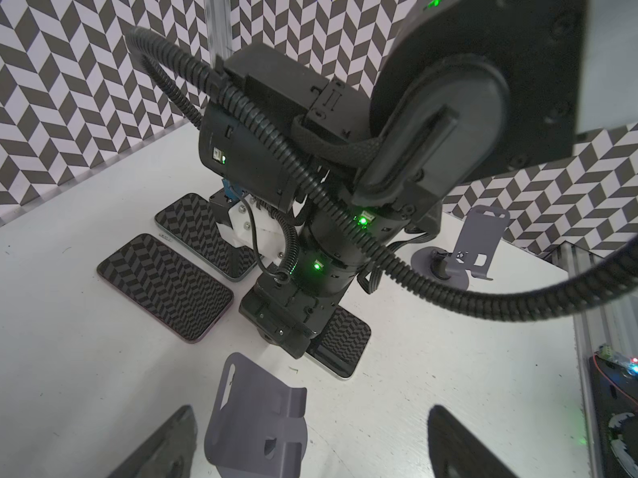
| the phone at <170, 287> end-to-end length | 15 centimetres. |
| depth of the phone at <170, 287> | 31 centimetres. |
